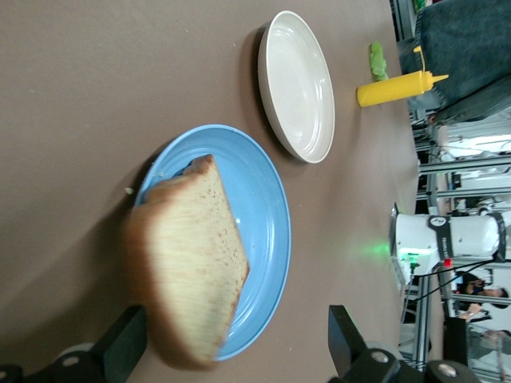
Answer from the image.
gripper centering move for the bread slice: 3.7 cm to the left and 1.3 cm up
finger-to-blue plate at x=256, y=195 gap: 18.6 cm
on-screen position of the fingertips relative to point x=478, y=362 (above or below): above
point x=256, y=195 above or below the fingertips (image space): above
